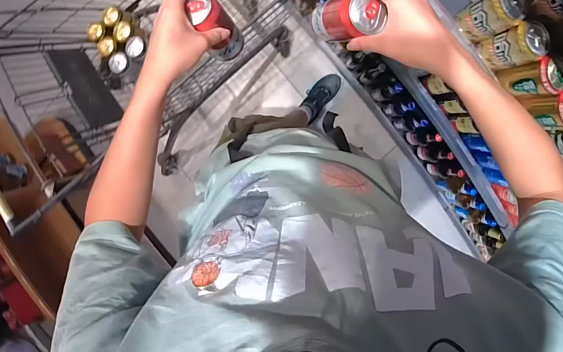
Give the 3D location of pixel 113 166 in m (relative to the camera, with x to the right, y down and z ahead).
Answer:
(-0.200, -0.007, 0.385)

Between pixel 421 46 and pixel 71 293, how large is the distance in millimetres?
445

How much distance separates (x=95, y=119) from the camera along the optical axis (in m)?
0.79

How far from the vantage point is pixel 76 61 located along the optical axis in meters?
0.83

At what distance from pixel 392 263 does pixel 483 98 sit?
0.20m

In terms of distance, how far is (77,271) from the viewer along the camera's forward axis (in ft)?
1.08

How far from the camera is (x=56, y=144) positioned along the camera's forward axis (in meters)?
1.22

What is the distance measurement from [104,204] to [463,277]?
396mm

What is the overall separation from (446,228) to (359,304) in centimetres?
144.1

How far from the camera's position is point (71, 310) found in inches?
10.71

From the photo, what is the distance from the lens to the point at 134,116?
1.225ft

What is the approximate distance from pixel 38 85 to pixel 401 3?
816 mm

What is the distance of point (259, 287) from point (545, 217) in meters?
0.31

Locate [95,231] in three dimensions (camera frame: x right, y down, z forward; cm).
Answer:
(-21.5, 7.2, 36.6)

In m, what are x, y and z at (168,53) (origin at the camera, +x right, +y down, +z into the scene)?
(-0.132, -0.141, 0.374)

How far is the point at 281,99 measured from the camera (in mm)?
1460

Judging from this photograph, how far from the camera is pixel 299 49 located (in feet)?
4.62

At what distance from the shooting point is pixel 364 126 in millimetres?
1433
